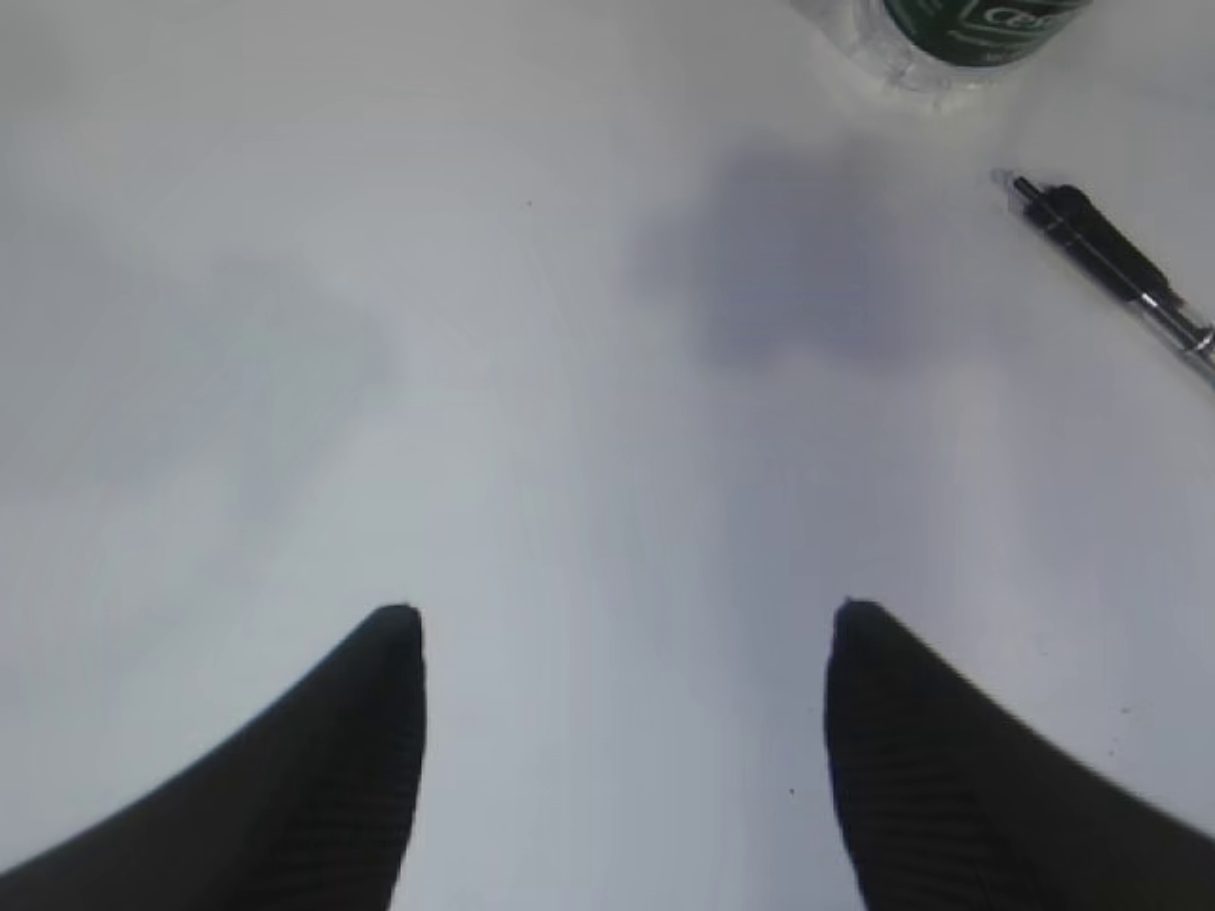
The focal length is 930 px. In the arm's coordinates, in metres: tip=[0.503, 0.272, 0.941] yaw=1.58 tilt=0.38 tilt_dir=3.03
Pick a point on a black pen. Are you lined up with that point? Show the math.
Black pen: pixel (1060, 213)
Spot straight below the gripper: (590, 535)
Gap right in the image ≈ 0.143 m
Gap up in the image ≈ 0.100 m
Image right, in the arm's axes = (cos(yaw), sin(yaw)) = (cos(1.58), sin(1.58)) = (-0.009, 1.000)
Image up, in the arm's axes = (-sin(yaw), cos(yaw)) = (-1.000, -0.009)
Move = gap right × image right + gap up × image up = 0.143 × (-0.009, 1.000) + 0.100 × (-1.000, -0.009) = (-0.101, 0.142) m
Goal = tip + move = (0.503, 0.272) + (-0.101, 0.142) = (0.402, 0.414) m
Distance to move = √((-0.101)² + 0.142²) = 0.174 m
Lined up (within 0.02 m)? 0.174 ≥ 0.02, so no
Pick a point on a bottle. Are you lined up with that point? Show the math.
Bottle: pixel (925, 46)
Spot straight below the gripper: (590, 535)
Gap right in the image ≈ 0.096 m
Gap up in the image ≈ 0.145 m
Image right, in the arm's axes = (cos(yaw), sin(yaw)) = (cos(1.58), sin(1.58)) = (-0.009, 1.000)
Image up, in the arm's axes = (-sin(yaw), cos(yaw)) = (-1.000, -0.009)
Move = gap right × image right + gap up × image up = 0.096 × (-0.009, 1.000) + 0.145 × (-1.000, -0.009) = (-0.146, 0.095) m
Goal = tip + move = (0.503, 0.272) + (-0.146, 0.095) = (0.357, 0.367) m
Distance to move = √((-0.146)² + 0.095²) = 0.174 m
Lined up (within 0.02 m)? 0.174 ≥ 0.02, so no
